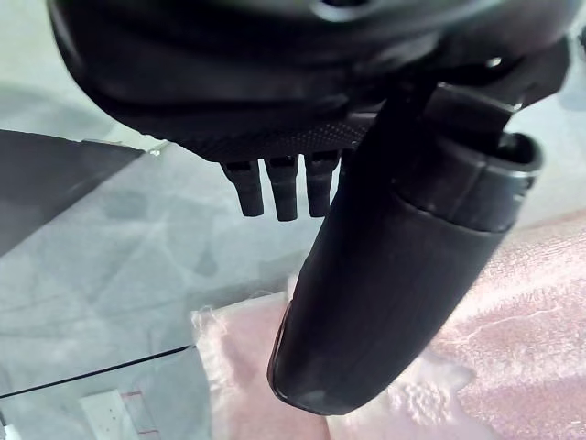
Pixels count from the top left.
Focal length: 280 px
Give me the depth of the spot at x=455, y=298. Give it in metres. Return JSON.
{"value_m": 0.061}

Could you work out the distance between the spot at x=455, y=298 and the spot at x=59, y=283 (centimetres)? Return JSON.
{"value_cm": 54.8}

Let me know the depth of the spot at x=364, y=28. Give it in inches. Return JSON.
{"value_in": 1.6}

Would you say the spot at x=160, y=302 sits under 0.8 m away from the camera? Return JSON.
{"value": true}

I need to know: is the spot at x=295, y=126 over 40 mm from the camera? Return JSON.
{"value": true}

